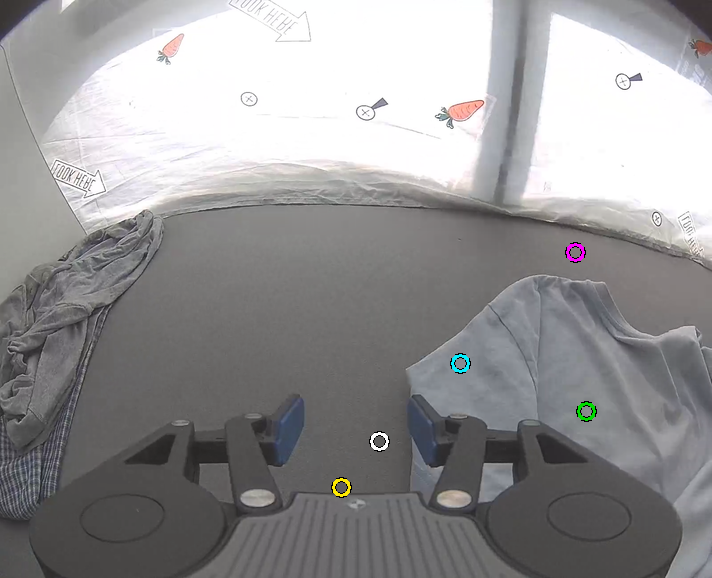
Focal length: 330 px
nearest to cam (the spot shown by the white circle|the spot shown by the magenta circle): The spot shown by the white circle.
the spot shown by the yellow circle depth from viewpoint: 25.9cm.
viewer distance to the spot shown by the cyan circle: 32.6cm.
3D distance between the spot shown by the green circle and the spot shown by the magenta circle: 29.2cm.
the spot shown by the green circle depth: 27.5cm.
